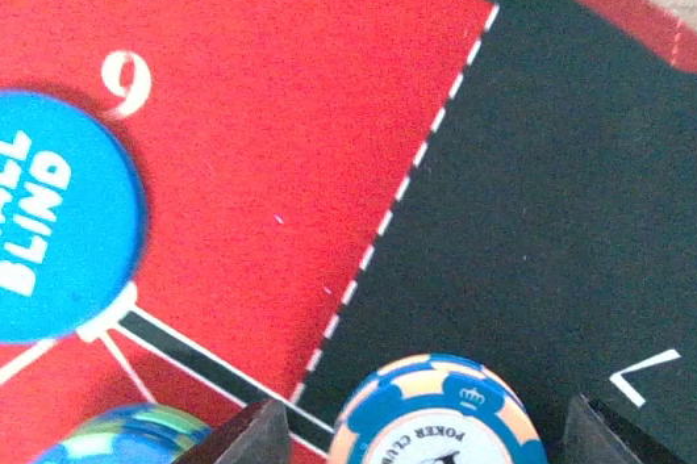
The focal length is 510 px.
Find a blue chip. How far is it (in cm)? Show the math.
Position in the image: (71, 192)
Edge pixels: (72, 107), (72, 330)
Apparent size = 330 - 107 = 223 px
Physical size: about 4.4 cm
Distance = focal length * physical size / apparent size = 510 * 4.4 / 223 = 10.1 cm
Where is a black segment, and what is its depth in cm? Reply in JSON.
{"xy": [200, 363], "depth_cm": 10.1}
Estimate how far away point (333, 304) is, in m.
0.101
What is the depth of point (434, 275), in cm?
10.1
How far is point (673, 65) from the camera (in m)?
0.100
